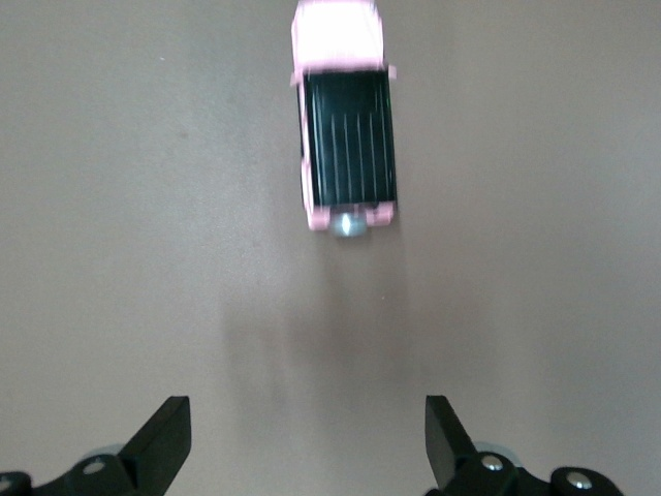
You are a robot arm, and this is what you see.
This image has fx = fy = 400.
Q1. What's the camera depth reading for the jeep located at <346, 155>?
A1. 21.0 cm or so.

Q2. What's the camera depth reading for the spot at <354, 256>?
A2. That's 24.5 cm.

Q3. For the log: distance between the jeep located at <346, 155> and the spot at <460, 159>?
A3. approx 8.0 cm

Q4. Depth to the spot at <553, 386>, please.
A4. About 25.7 cm from the camera.

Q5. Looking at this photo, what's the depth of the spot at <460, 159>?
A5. Maybe 24.5 cm.

